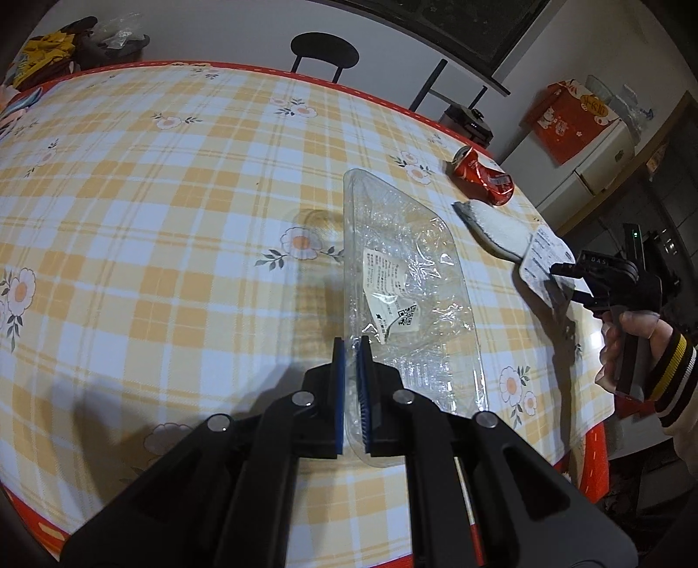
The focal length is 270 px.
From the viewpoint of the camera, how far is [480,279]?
26.5 cm

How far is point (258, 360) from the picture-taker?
145mm

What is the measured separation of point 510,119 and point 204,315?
201.3cm

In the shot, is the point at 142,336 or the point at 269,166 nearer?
the point at 142,336

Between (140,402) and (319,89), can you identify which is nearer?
(140,402)

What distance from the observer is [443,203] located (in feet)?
1.026

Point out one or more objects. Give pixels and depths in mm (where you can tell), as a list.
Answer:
- clear plastic tray (405, 284)
- checked table (152, 196): 165 mm

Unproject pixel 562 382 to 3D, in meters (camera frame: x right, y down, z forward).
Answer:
(0.277, 0.132, 0.248)

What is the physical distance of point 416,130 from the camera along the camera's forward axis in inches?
16.59

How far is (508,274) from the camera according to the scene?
0.297m

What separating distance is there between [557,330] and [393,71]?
1.332 m

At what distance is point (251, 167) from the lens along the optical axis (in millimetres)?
220

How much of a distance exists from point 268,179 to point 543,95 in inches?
77.60

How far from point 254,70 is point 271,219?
0.376m

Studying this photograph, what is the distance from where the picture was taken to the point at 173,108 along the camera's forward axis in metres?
0.225

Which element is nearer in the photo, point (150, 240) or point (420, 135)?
point (150, 240)

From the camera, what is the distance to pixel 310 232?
207 millimetres

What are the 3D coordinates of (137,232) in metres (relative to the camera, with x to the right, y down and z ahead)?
(-0.152, -0.034, 0.147)
